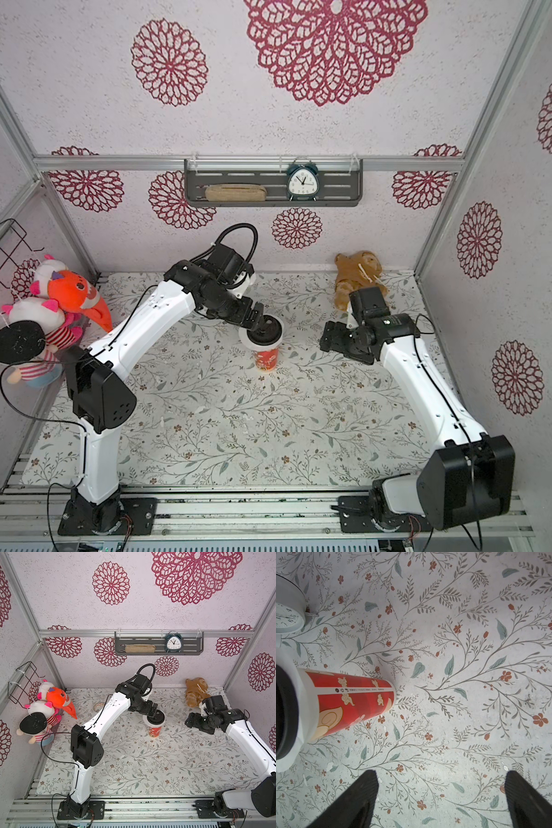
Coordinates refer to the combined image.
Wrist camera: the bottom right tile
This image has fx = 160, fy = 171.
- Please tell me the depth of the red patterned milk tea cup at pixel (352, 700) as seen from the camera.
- 222 mm.
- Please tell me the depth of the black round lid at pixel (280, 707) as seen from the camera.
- 163 mm.
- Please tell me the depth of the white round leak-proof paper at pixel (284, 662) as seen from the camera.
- 174 mm.
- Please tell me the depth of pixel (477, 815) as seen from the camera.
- 258 mm.
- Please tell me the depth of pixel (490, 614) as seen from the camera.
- 237 mm.
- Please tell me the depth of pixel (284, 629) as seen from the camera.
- 426 mm.
